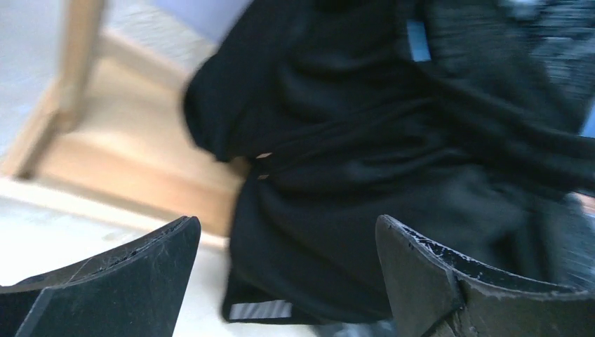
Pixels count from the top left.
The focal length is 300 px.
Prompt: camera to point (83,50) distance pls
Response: about 24.2 centimetres

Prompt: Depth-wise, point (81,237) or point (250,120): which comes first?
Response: point (81,237)

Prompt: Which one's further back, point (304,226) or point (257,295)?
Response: point (257,295)

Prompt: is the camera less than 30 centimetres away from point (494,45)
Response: yes

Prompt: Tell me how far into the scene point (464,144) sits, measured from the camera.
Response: about 19.6 centimetres

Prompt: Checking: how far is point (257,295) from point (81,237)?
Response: about 21.9 centimetres

